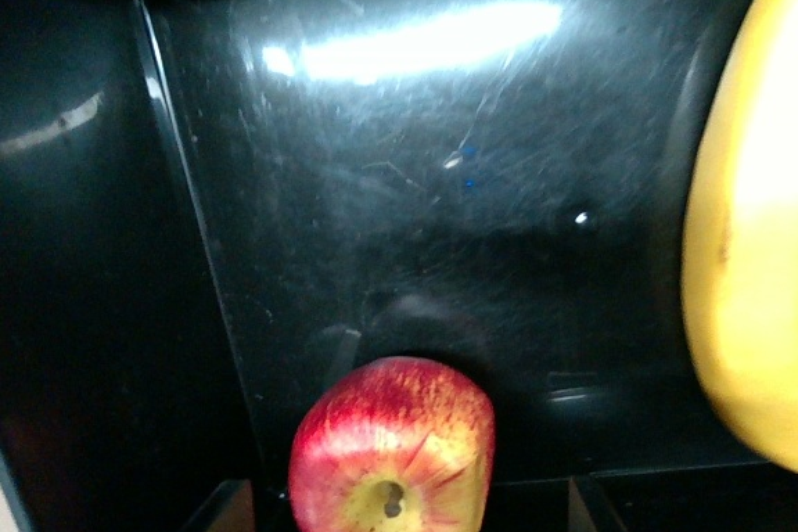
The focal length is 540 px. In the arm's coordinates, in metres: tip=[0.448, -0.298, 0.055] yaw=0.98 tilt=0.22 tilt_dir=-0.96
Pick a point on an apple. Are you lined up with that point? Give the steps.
Apple: at (392, 450)
Going straight down, the gripper lands at: (414, 490)
Offset right in the image ≈ -0.006 m
Offset up in the image ≈ 0.013 m
Image right, in the arm's axes = (cos(yaw), sin(yaw)) = (cos(0.98), sin(0.98)) = (0.557, 0.830)
Image up, in the arm's axes = (-sin(yaw), cos(yaw)) = (-0.830, 0.557)
Move = offset right × image right + offset up × image up = -0.006 × (0.557, 0.830) + 0.013 × (-0.830, 0.557) = (-0.014, 0.002) m
Target = tip + move = (0.448, -0.298) + (-0.014, 0.002) = (0.434, -0.296) m
Length of the move = √((-0.014)² + 0.002²) = 0.014 m
Lined up (within 0.02 m)? 0.014 < 0.02, so yes
